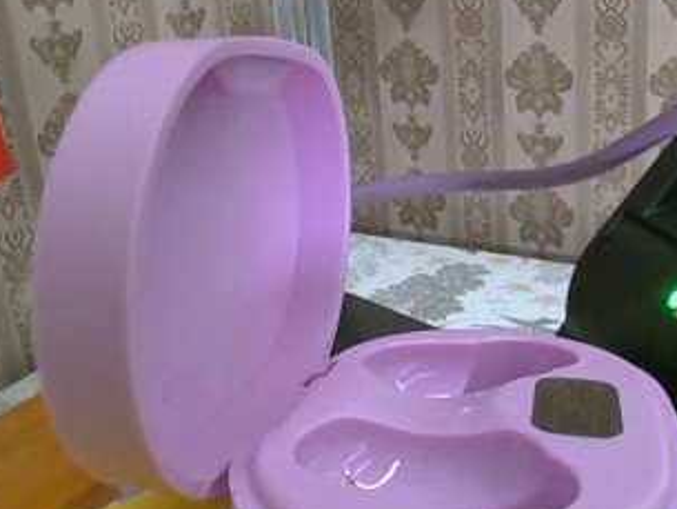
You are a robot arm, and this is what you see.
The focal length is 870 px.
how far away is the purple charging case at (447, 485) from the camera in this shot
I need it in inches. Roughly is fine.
3in
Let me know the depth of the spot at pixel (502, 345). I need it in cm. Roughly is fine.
10cm
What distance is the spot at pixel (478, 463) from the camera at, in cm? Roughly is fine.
8cm
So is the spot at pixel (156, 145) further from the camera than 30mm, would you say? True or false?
True
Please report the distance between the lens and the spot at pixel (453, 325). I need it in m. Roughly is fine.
0.69m
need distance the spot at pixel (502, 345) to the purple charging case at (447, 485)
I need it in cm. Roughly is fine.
3cm
